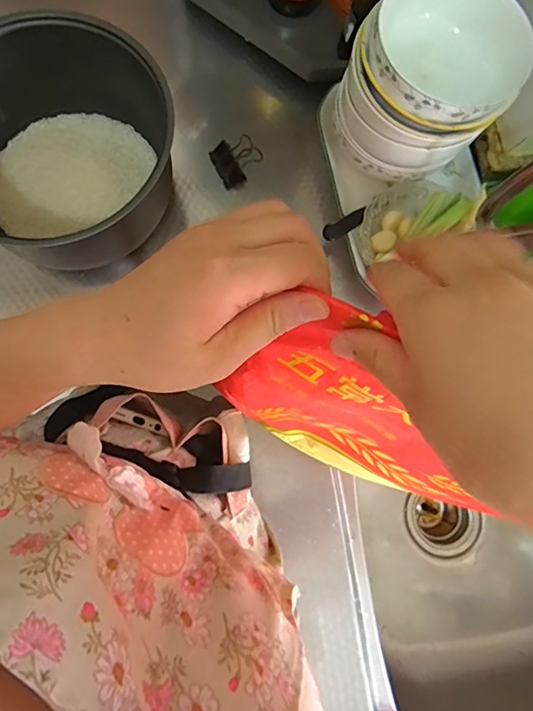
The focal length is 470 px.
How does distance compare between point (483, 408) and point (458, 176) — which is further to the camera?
point (458, 176)

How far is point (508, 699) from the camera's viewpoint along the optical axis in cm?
67.2

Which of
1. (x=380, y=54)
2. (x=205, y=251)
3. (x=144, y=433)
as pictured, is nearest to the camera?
(x=205, y=251)

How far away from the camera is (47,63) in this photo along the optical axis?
464mm

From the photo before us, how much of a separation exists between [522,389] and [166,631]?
19.5cm

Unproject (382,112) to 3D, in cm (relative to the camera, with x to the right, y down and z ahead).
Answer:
(10.6, -23.1, 41.5)

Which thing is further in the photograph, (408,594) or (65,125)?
(408,594)

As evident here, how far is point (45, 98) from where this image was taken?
0.49m

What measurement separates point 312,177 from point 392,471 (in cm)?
44.5

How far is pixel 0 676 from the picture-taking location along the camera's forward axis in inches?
7.44

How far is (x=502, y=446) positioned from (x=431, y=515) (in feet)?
2.36

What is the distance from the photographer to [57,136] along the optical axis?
0.51 m

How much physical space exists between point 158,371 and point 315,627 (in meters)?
0.41

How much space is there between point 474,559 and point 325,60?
0.72 m

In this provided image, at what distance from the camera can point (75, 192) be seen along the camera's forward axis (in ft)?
1.65

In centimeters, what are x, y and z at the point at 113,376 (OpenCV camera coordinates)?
(-7.3, 0.7, 21.4)

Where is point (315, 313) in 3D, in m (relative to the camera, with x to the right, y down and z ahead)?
(0.021, -0.022, 0.217)

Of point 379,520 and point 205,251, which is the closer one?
point 205,251

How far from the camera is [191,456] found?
0.46 metres

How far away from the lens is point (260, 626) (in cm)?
26.5

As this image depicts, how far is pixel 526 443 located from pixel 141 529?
0.21 metres

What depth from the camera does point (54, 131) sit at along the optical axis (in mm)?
512

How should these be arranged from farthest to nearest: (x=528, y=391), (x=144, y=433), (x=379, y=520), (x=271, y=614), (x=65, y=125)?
(x=379, y=520), (x=65, y=125), (x=144, y=433), (x=271, y=614), (x=528, y=391)
